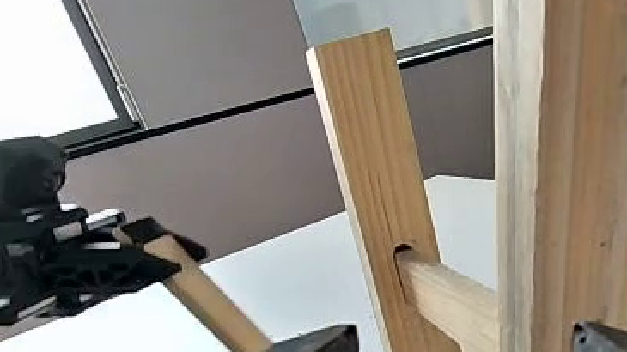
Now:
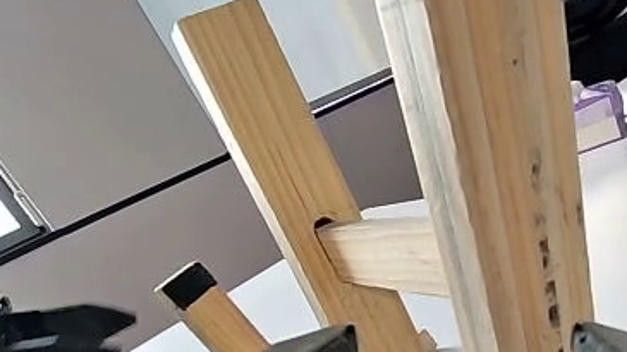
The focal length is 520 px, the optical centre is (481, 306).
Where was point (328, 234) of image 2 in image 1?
[406, 264]
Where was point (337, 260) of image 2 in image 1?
[408, 286]
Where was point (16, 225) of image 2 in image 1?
[114, 116]
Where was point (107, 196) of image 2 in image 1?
[205, 106]
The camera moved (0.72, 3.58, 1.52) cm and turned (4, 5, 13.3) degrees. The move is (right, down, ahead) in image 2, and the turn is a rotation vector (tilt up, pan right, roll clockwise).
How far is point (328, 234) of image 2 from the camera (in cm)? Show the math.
Same point in image 1: (406, 264)
Lens distortion: small
Corrected for the turn = (406, 264) rotated by (-4, -5, -13.3) degrees = (356, 324)
Shift in y = 324 - 234 = 90 px
Pixels from centre = 324 - 306 = 18 px
Depth = (focal length * move down - pixels from centre * move ahead) / shift = (520 * 3.58 - 18 * 1.52) / 90 = (1861.6 - 27.36) / 90 = 1834.24 / 90 = 20.4 cm
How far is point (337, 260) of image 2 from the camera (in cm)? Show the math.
Same point in image 1: (408, 286)
Lens distortion: small
Corrected for the turn = (408, 286) rotated by (-4, -5, -13.3) degrees = (363, 345)
Shift in y = 345 - 260 = 85 px
Pixels from centre = 345 - 306 = 39 px
Depth = (focal length * move down - pixels from centre * move ahead) / shift = (520 * 3.58 - 39 * 1.52) / 85 = (1861.6 - 59.28) / 85 = 1802.32 / 85 = 21.2 cm
